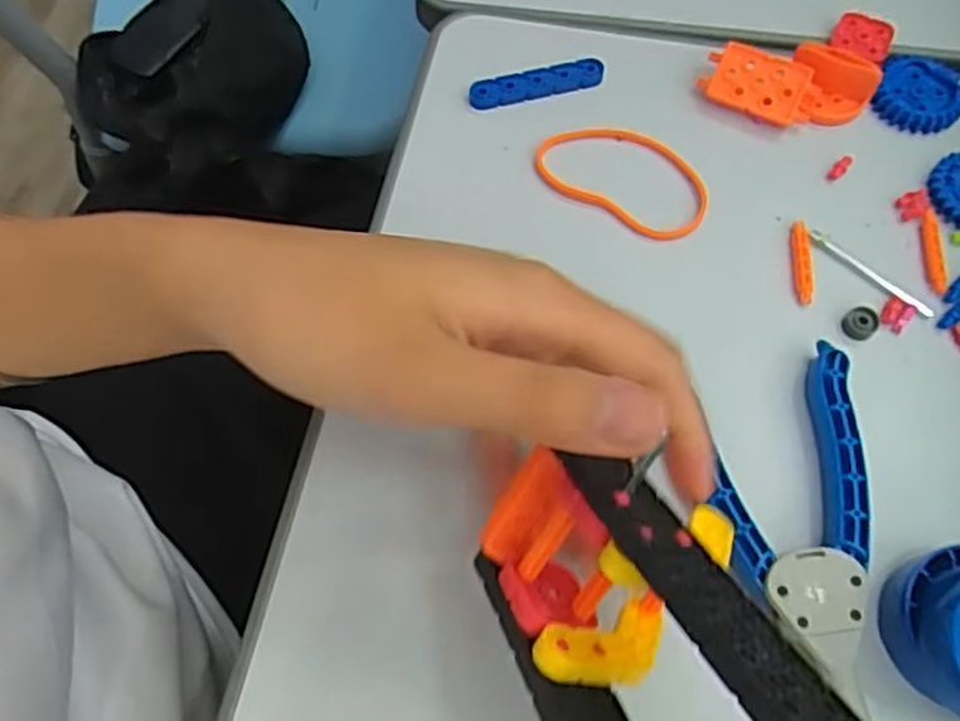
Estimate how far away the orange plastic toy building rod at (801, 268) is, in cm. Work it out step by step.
Edge pixels: (798, 220), (804, 306)
Actual span ≈ 3.5 cm
Span in the image = sqrt((804 - 798)^2 + (306 - 220)^2) = 86 px
Focal length ≈ 790 px
Depth = focal length * actual span / span in the image = 790 * 3.5 / 86 = 32.2 cm
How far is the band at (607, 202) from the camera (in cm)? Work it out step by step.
Edge pixels: (546, 138), (703, 219)
Actual span ≈ 7.5 cm
Span in the image = sqrt((703 - 546)^2 + (219 - 138)^2) = 177 px
Depth = focal length * actual span / span in the image = 790 * 7.5 / 177 = 33.5 cm
